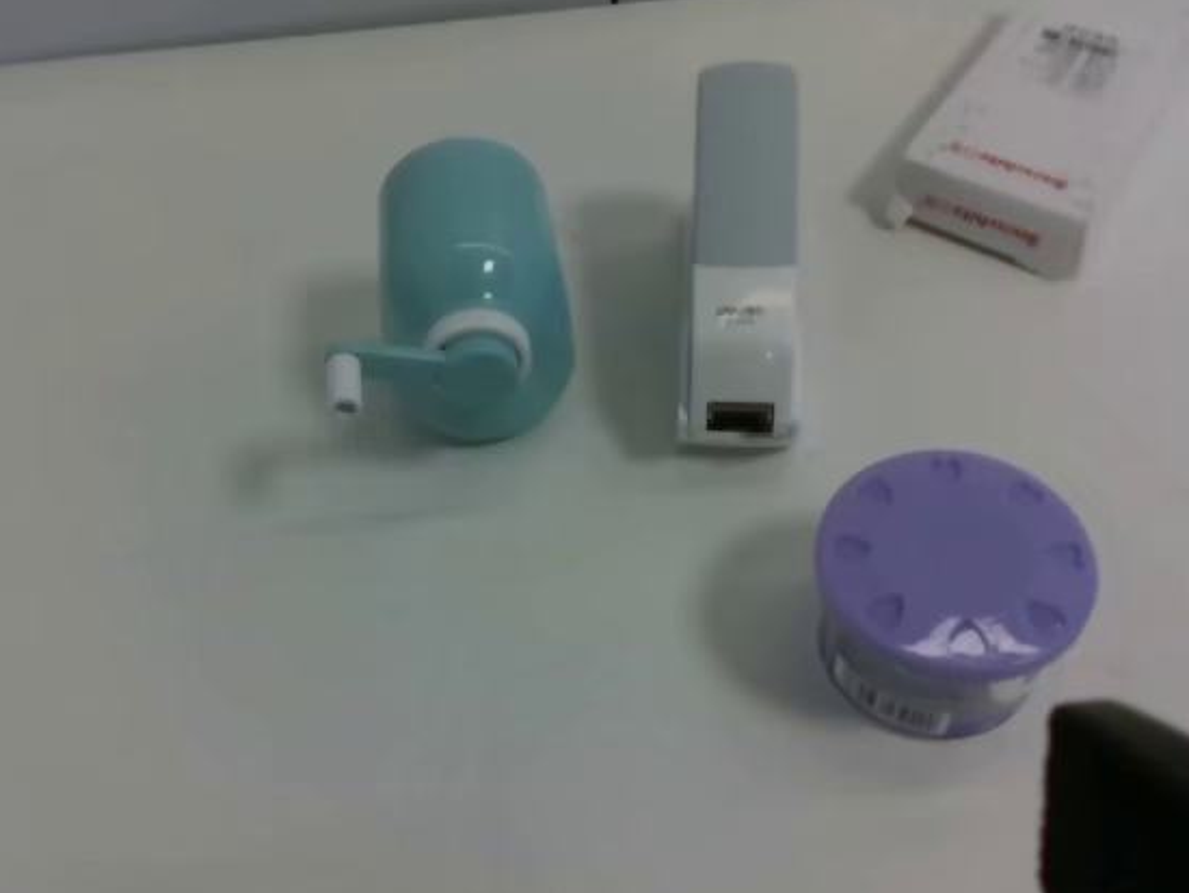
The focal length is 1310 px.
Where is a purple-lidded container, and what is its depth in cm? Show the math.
Location: (958, 589)
Edges: (956, 452), (956, 738)
Size in the image = 738 - 452 = 286 px
Physical size ~ 8.5 cm
Depth = focal length * physical size / size in the image = 1310 * 8.5 / 286 = 38.9 cm
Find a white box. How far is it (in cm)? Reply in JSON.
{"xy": [1023, 135], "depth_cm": 52.4}
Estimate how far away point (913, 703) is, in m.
0.385
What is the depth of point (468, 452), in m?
0.482
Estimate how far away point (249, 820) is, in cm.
39.9
